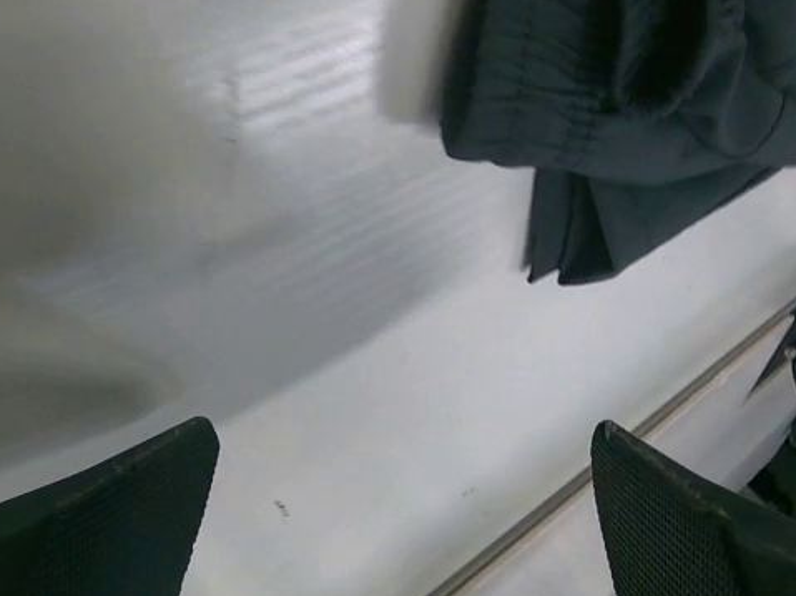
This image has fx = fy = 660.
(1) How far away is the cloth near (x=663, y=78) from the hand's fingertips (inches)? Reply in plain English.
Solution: The cloth near (x=663, y=78) sits 3.9 inches from the gripper's fingertips.
